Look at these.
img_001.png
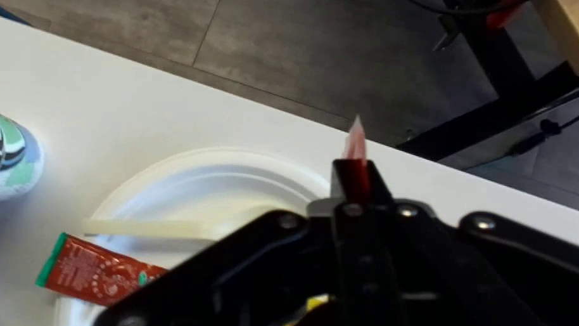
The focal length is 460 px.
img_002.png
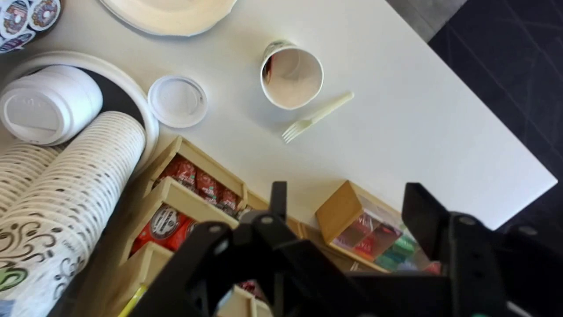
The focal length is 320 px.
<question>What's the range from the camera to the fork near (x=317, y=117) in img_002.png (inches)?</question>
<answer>Around 23.1 inches</answer>
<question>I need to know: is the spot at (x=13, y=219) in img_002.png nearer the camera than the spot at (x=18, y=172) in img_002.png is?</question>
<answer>Yes</answer>
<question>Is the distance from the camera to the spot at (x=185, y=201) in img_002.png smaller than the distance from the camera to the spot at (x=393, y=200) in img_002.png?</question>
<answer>Yes</answer>
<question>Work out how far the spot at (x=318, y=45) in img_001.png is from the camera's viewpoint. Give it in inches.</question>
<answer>Around 48.4 inches</answer>
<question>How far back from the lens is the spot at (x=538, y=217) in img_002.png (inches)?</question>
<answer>Around 78.3 inches</answer>
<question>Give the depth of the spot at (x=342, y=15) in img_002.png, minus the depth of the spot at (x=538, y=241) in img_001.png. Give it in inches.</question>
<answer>15.4 inches</answer>
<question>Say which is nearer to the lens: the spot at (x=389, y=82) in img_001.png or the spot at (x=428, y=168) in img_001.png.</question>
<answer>The spot at (x=428, y=168) in img_001.png</answer>
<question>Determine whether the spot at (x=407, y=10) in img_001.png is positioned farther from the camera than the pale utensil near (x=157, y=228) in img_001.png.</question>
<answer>Yes</answer>
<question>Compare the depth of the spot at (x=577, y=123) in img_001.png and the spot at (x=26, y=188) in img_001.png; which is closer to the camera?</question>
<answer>The spot at (x=26, y=188) in img_001.png</answer>
